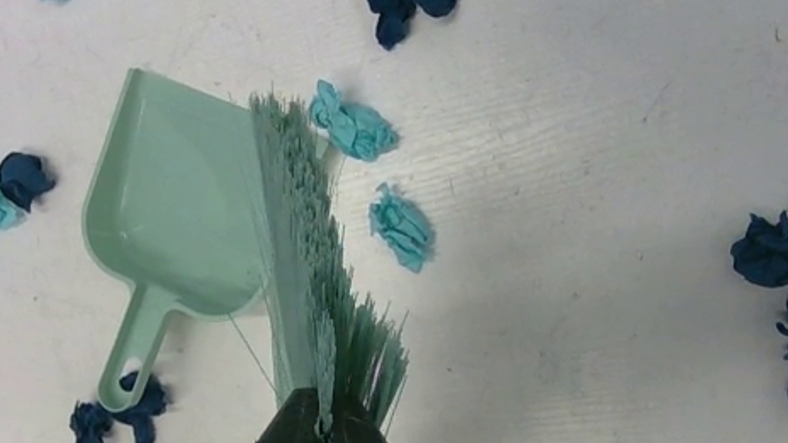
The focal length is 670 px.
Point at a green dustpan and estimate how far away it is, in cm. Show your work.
Position in the image: (168, 221)
Opposite edges: (85, 240), (255, 238)
Size in the image = √((255 − 85)² + (240 − 238)²) = 170 px
Actual size ≈ 11.0 cm
Distance = focal length × actual size ÷ size in the image = 670 × 11.0 ÷ 170 = 43.4 cm
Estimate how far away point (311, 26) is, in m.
0.383
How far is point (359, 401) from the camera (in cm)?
13.4
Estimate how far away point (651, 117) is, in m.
0.332
